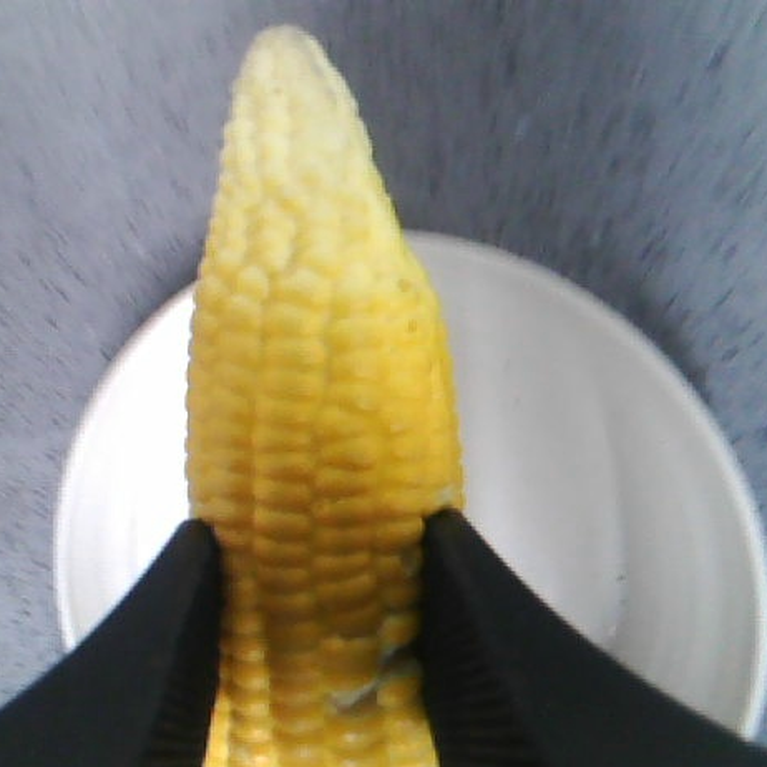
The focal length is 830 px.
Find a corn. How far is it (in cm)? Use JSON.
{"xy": [324, 440], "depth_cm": 10.4}
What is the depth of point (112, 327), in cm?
26.5
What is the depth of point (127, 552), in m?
0.248
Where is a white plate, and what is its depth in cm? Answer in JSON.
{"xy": [608, 490], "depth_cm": 21.6}
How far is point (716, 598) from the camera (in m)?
0.206
